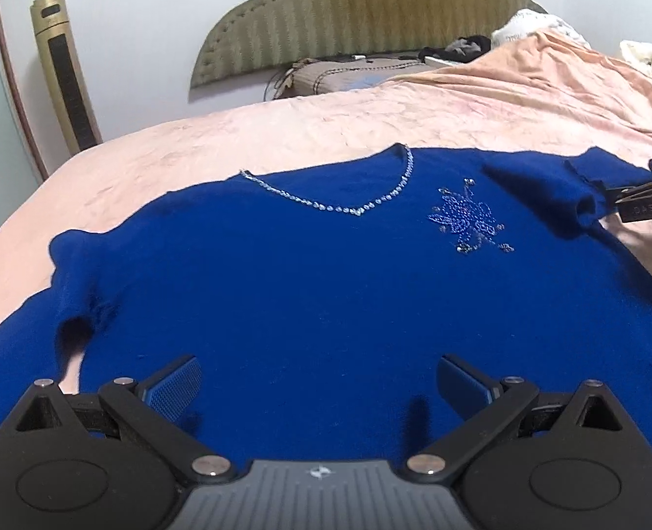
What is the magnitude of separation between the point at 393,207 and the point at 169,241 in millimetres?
199

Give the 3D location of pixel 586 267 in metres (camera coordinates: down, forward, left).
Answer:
(0.001, 0.230, -0.201)

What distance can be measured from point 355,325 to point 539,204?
0.689 ft

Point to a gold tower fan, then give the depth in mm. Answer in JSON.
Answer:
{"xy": [63, 75], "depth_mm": 868}

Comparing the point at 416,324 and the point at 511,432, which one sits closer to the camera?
the point at 511,432

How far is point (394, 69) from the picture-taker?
1.097m

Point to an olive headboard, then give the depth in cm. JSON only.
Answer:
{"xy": [363, 8], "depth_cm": 127.0}

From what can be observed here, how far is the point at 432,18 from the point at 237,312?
173.2 centimetres

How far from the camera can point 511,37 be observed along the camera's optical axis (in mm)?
733

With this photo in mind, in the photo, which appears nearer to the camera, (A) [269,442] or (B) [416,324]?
(A) [269,442]

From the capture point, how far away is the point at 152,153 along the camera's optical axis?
546mm

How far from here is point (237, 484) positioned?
0.054 metres

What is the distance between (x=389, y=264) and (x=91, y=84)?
149.1 centimetres

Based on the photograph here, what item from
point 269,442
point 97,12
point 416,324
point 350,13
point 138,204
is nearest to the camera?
point 269,442

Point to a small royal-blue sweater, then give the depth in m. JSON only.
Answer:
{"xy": [323, 286], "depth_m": 0.246}

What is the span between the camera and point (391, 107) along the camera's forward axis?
0.591 meters

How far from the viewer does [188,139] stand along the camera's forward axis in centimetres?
57.3

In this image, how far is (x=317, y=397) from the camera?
0.598ft

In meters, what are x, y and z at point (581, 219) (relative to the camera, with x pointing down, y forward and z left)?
(-0.040, 0.256, -0.218)

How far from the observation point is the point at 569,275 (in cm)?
22.6

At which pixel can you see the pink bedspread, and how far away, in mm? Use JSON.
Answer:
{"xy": [274, 139], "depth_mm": 506}
